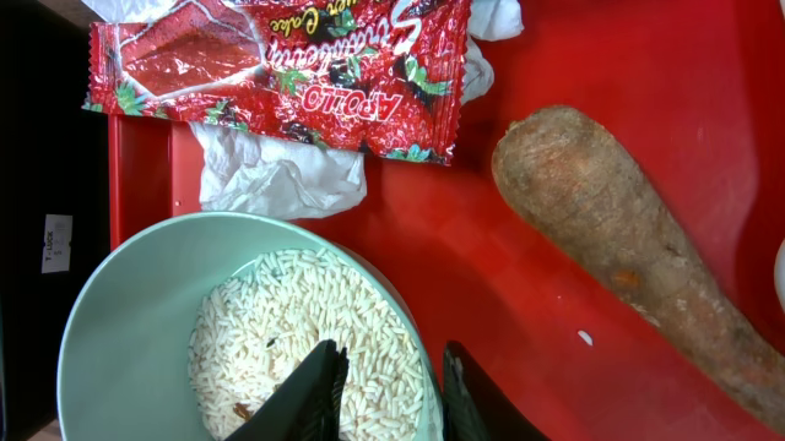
The red tray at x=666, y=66 closer than 20 centimetres to the fingertips? Yes
From the wrist camera view, is the pale green bowl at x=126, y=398 on the gripper's left side? Yes
Gripper frame: the pale green bowl's up/down offset from the tool axis? 3.7 centimetres down
tcp to the pale green bowl along the approach axis, how far 1.9 centimetres
